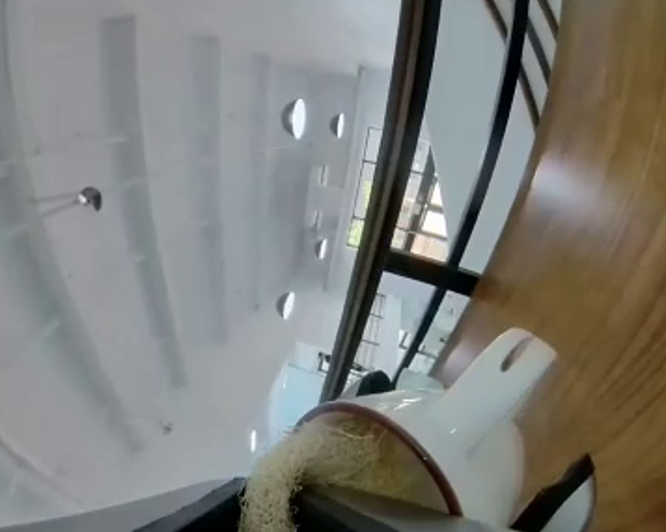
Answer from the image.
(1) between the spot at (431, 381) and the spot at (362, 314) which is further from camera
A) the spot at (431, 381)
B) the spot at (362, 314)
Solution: B)
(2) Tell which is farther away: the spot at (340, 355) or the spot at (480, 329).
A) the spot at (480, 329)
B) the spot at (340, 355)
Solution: B)
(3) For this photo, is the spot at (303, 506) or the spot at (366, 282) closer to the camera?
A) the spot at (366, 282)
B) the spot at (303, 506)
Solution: B)
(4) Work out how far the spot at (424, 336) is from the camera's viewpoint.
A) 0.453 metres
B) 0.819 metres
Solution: B)
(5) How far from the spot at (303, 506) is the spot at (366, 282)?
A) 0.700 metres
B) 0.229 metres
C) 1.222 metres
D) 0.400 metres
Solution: A)
